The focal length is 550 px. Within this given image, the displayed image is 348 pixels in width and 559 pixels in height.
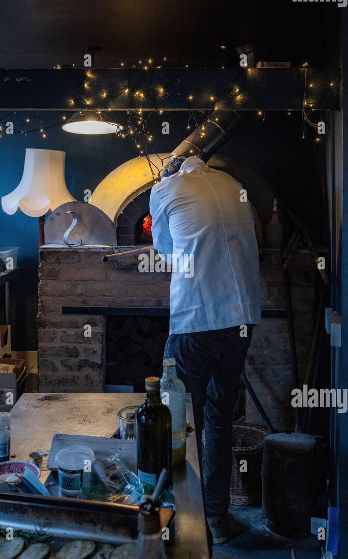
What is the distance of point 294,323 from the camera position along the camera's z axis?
12.6ft

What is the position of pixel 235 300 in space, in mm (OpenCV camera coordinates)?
(312, 108, 2816)

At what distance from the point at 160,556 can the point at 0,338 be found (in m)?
4.07

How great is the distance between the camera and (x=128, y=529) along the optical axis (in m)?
1.19

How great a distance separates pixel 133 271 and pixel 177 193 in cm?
132

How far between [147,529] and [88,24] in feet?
11.4

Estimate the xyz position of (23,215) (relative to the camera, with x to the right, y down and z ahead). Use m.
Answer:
(-1.48, -0.63, 5.42)

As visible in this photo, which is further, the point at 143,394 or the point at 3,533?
the point at 143,394

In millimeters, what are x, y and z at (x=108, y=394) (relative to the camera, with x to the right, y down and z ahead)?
(-273, 476, 2286)

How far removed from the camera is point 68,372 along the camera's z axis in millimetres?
4232

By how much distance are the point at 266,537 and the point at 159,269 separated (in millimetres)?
1950

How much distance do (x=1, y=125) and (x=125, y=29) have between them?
204cm

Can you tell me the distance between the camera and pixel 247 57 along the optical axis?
3.91 meters

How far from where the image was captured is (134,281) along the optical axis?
4.17m

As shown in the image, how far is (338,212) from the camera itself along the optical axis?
270 centimetres

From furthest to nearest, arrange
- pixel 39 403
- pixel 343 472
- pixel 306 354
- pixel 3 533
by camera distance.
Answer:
1. pixel 306 354
2. pixel 343 472
3. pixel 39 403
4. pixel 3 533

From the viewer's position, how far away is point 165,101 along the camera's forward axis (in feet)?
8.73

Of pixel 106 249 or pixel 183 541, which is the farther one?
pixel 106 249

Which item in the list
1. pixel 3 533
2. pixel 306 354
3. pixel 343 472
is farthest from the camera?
pixel 306 354

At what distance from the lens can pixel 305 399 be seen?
353cm

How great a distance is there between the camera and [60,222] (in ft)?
14.7

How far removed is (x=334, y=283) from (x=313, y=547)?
1434mm

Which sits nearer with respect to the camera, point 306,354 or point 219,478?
point 219,478
